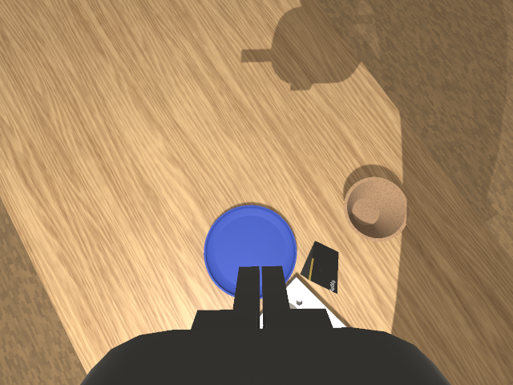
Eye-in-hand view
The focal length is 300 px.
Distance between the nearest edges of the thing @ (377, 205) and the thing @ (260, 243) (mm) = 85
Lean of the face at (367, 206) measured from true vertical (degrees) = 90
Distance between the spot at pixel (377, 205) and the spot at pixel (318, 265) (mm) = 146
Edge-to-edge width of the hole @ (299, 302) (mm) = 10
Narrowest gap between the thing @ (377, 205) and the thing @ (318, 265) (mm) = 49
